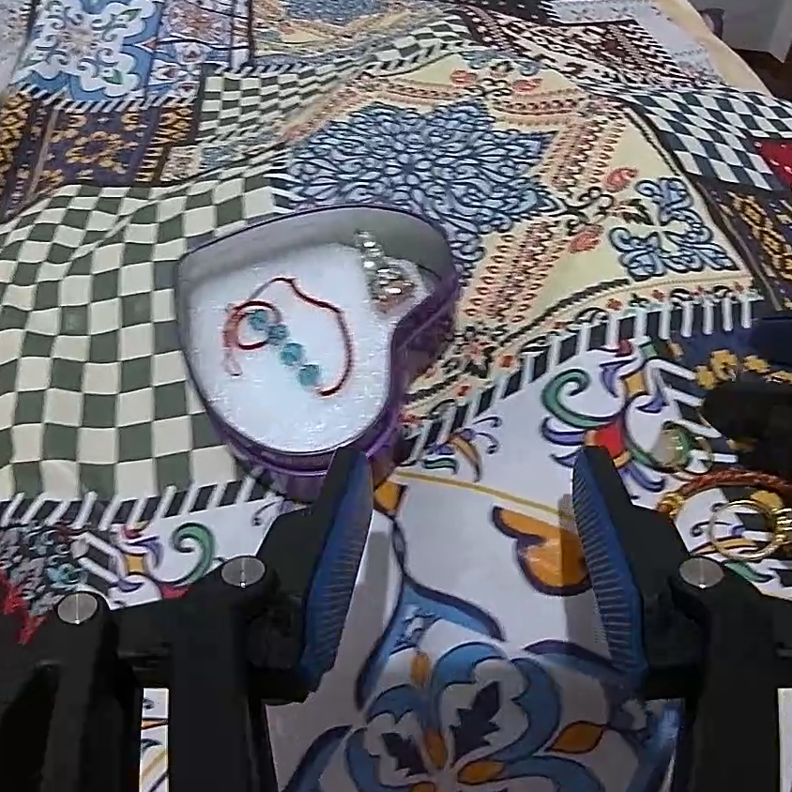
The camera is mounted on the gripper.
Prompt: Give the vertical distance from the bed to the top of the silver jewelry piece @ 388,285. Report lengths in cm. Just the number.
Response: 2.3

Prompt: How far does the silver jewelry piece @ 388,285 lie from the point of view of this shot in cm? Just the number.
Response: 19.4

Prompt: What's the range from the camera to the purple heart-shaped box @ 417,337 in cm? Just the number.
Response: 18.6

